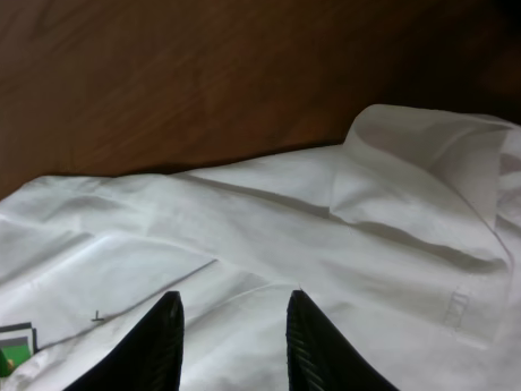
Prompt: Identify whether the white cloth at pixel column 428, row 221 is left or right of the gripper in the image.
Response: right

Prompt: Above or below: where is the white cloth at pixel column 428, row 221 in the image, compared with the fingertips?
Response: above

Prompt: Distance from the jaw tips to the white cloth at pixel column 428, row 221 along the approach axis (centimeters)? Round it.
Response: 8 cm

